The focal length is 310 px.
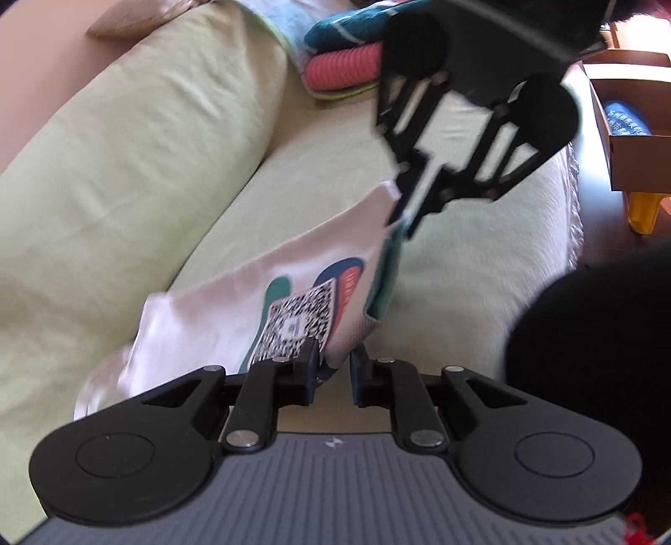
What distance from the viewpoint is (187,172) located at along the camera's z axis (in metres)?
0.53

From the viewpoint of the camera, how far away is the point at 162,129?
48.9 centimetres

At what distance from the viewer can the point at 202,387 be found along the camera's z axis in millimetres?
79

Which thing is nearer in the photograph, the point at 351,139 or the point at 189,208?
the point at 351,139

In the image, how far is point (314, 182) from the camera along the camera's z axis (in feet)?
1.35

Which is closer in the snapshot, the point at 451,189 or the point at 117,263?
the point at 451,189

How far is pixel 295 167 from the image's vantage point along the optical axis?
49.4 cm

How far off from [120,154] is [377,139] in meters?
0.45

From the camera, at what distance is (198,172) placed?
54.6 cm

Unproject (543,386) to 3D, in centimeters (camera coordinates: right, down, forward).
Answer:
(10.9, 6.0, 13.5)

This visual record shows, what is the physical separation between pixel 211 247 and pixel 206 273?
75 millimetres

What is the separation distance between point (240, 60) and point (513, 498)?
2.630 feet

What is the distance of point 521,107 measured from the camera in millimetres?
121

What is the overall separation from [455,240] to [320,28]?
703 millimetres

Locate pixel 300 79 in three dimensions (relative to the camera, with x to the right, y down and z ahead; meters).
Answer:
(-0.099, -0.495, 0.680)

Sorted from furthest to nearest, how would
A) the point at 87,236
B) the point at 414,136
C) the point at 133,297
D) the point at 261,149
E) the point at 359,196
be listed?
the point at 261,149
the point at 133,297
the point at 87,236
the point at 359,196
the point at 414,136

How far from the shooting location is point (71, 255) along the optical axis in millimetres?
395

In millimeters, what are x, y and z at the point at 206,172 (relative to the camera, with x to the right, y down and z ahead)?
(-260, -201, 557)

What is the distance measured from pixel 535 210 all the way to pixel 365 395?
20.5cm

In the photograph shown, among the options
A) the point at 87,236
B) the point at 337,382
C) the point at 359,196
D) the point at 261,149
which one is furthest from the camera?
the point at 261,149

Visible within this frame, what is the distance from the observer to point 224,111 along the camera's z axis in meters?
0.57

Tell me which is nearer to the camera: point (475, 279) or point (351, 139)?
point (475, 279)

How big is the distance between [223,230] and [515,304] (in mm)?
466
